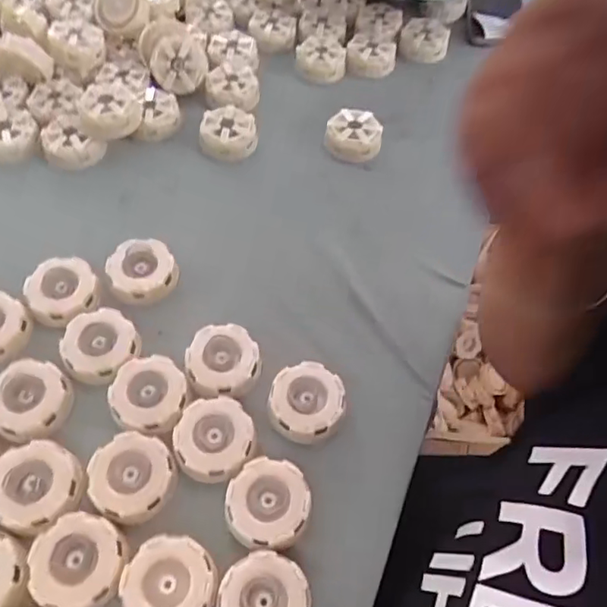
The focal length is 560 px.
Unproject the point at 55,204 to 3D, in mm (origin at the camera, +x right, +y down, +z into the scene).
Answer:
(-271, -108, 612)

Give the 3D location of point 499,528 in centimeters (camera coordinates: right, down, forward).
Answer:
(11.0, 12.6, 31.3)

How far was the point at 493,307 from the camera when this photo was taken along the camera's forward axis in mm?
308

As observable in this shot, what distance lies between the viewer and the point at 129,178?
0.596 metres

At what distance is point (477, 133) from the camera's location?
0.196 metres

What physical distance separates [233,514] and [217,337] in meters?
0.141

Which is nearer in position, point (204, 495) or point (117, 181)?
point (204, 495)

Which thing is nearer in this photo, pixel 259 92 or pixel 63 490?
pixel 63 490

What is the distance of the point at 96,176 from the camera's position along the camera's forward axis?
0.589m

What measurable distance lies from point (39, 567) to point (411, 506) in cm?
27.5

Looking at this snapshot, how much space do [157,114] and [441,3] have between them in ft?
1.195

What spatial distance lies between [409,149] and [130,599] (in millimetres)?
490

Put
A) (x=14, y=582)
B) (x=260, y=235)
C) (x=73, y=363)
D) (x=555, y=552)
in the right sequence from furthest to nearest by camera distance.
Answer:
(x=260, y=235), (x=73, y=363), (x=14, y=582), (x=555, y=552)

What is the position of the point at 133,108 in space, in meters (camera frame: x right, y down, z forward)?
(-0.176, -0.202, 0.576)

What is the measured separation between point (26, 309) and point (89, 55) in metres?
0.308

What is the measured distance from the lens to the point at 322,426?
17.13 inches

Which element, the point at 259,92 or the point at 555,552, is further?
the point at 259,92

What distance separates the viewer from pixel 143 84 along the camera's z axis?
614 millimetres

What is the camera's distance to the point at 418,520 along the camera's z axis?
44.4 cm

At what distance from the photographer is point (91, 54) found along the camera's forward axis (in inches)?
24.15

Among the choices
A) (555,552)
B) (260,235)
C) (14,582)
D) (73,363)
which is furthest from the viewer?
(260,235)

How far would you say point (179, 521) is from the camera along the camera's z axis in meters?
0.420

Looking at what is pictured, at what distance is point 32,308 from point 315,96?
0.387 metres
